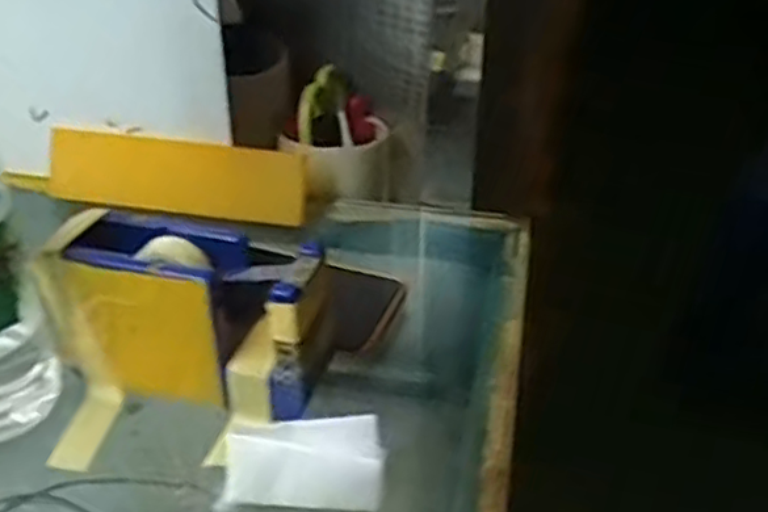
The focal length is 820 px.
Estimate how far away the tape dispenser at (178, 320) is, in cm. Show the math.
Opposite edges: (46, 293), (329, 344)
Real size ~ 14.3 cm
Size in pixels = sqrt((329 - 46)**2 + (344 - 293)**2) = 288 px
Distance from the camera = focal length * real size / size in pixels = 820 * 14.3 / 288 = 40.7 cm
